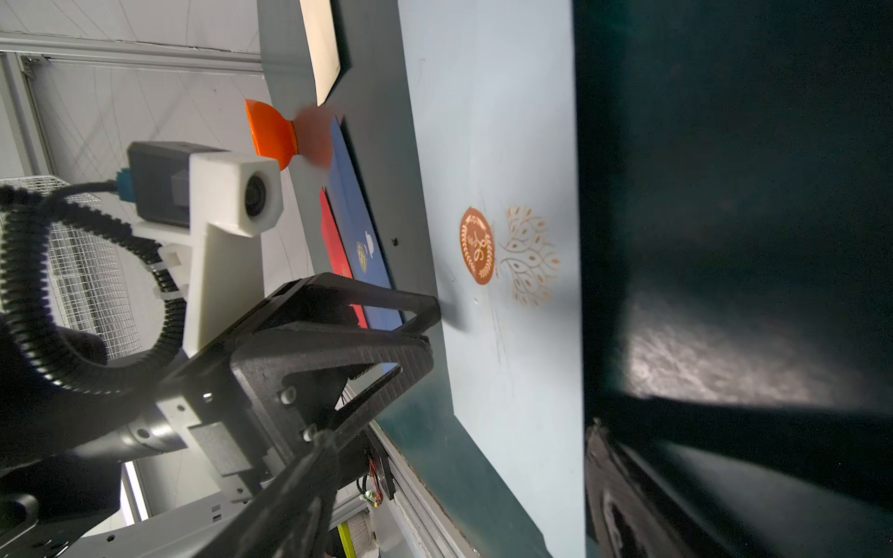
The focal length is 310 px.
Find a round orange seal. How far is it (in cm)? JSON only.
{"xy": [476, 235], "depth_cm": 13.9}
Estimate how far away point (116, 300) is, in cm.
60.6
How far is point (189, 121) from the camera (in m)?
0.667
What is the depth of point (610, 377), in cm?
9.6
